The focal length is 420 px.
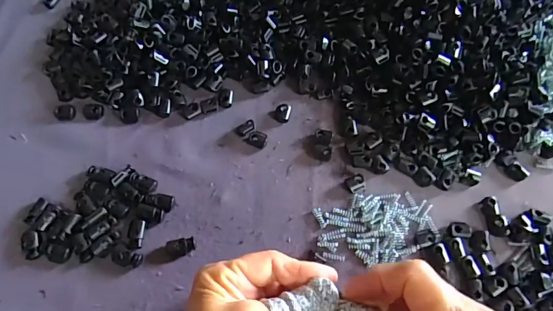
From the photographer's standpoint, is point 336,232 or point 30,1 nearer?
point 336,232

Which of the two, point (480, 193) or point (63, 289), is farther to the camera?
point (480, 193)

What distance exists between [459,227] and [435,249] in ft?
0.082

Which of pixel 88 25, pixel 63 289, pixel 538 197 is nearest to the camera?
pixel 63 289

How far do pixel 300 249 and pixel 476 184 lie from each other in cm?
14.6

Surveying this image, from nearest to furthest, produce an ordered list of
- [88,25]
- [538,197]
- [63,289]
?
[63,289]
[538,197]
[88,25]

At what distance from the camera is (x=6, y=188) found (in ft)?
1.051

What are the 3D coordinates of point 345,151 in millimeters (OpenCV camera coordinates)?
(55, -4, 332)

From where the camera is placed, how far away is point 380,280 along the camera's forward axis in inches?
8.59

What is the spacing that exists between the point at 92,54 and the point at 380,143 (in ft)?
0.820

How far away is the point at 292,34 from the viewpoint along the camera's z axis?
1.220 feet

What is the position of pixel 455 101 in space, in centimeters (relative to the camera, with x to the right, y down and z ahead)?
(14.3, -4.3, 33.4)

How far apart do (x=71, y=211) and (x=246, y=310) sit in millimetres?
168

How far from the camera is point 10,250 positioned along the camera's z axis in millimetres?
298

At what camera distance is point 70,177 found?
0.323 m

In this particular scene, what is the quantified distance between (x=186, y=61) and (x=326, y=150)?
0.464 ft

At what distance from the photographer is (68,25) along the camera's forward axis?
0.376 metres

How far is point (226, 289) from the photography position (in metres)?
0.234

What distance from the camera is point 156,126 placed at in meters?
0.343

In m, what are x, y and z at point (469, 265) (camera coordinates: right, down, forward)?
(0.135, 0.077, 0.293)

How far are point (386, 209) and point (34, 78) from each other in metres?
0.316

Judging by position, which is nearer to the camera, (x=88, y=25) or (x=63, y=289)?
(x=63, y=289)

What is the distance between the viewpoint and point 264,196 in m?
0.316
